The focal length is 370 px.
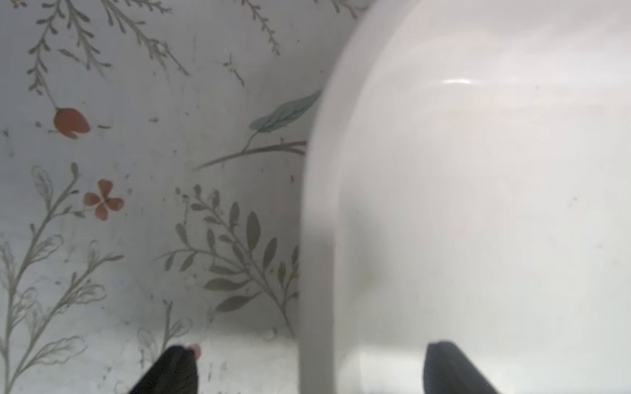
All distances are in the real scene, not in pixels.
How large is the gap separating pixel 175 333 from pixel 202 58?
0.087m

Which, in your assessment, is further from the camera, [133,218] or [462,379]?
[133,218]

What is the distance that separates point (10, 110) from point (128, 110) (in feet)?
0.128

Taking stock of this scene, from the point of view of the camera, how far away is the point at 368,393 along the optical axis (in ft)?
0.429

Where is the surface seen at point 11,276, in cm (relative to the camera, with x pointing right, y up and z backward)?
(-10.1, -2.4, -12.3)

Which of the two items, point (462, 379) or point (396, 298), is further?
point (396, 298)

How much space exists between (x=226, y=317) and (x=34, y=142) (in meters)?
0.085

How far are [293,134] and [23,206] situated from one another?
9.3cm

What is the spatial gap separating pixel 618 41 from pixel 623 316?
0.278 feet

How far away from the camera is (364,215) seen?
0.403ft

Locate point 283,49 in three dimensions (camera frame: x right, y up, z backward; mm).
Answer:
(-11, 47, -120)

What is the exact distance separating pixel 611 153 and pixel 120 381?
178 mm

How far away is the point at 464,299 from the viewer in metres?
0.127

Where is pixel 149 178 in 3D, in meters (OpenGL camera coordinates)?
(-0.056, 0.006, -0.122)

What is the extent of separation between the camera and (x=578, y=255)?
127 millimetres

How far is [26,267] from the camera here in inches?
4.84

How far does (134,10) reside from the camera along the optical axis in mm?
116

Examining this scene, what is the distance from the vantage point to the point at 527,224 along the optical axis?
12.5 cm

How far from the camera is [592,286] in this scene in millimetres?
128

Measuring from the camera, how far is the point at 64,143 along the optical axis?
120 millimetres
